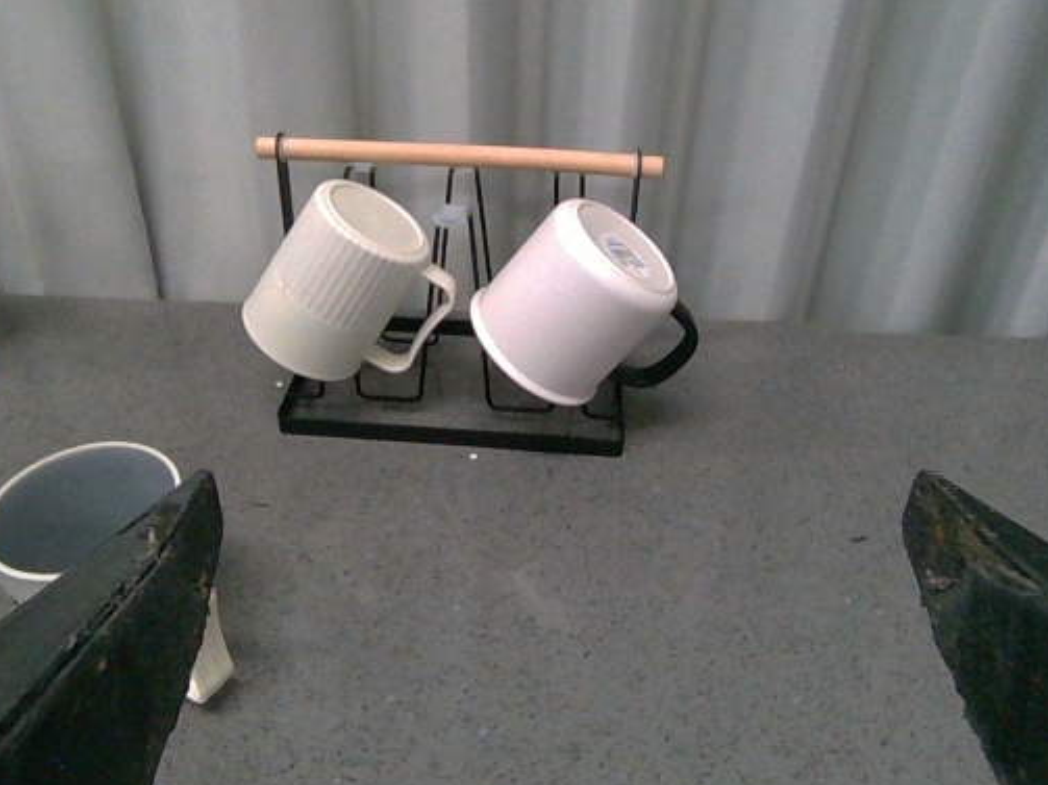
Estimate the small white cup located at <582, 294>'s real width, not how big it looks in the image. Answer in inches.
Something like 4 inches.

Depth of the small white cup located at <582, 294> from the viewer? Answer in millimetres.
Roughly 445 millimetres from the viewpoint.

